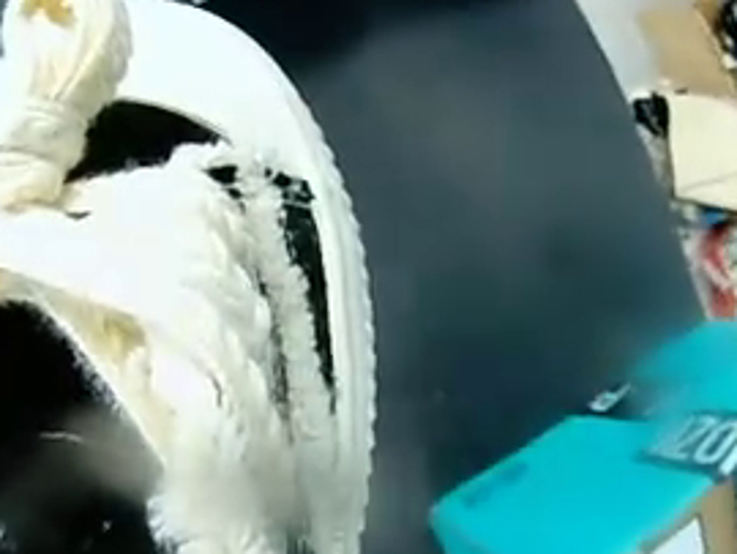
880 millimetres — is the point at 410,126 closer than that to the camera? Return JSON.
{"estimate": true}
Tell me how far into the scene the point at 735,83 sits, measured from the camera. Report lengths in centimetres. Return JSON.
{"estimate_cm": 132.3}
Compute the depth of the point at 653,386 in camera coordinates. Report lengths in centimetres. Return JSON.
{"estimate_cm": 36.1}
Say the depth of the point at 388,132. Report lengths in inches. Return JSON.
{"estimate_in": 14.9}
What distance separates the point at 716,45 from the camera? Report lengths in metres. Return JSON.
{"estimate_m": 1.338}
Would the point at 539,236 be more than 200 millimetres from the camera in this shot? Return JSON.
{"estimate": true}
